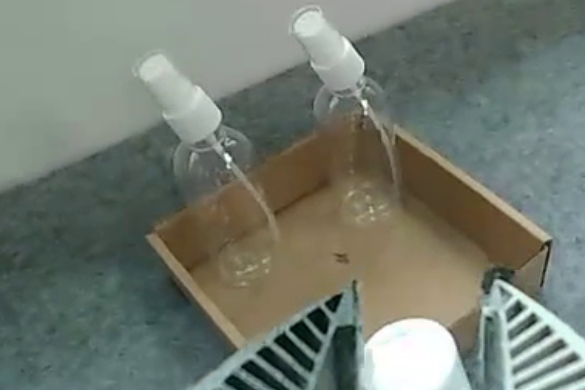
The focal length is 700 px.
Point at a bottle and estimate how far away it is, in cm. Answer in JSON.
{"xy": [215, 156], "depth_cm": 34.1}
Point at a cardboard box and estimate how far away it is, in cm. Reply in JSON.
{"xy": [422, 268], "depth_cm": 39.7}
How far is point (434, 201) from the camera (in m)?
0.416
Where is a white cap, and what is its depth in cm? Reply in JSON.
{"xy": [192, 111], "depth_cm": 31.6}
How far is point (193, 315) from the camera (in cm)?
38.8
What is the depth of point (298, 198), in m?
0.438
